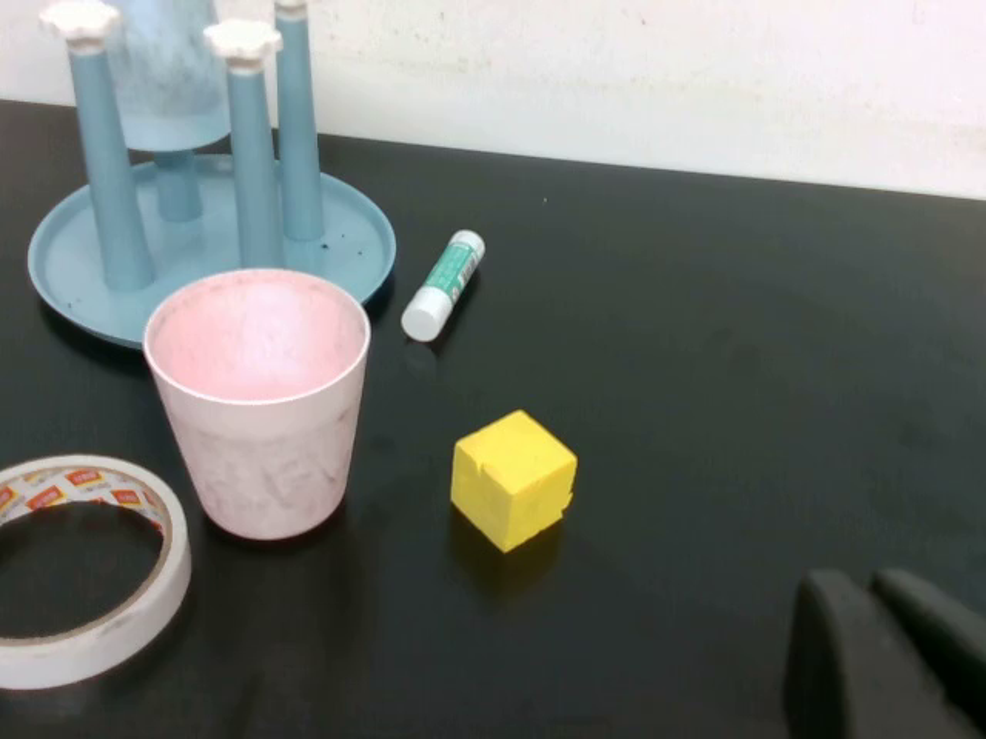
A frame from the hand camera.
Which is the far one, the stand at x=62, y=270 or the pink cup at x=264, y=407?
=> stand
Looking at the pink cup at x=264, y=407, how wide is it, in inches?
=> 2.7
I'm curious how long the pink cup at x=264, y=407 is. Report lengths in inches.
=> 4.0
